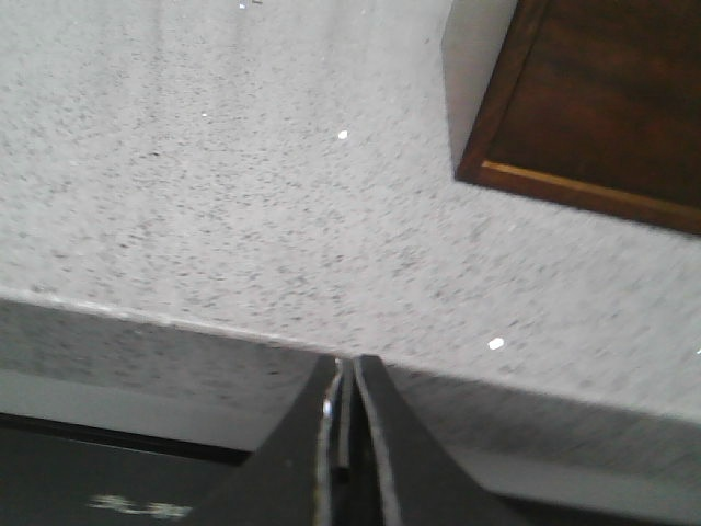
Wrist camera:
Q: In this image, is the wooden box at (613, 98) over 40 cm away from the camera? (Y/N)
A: N
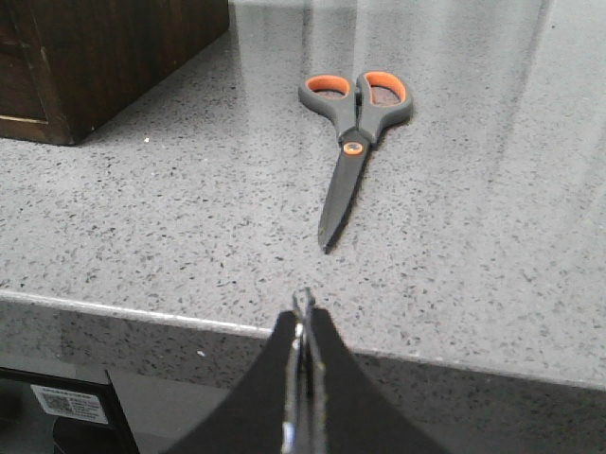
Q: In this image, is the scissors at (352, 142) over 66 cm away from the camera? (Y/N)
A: N
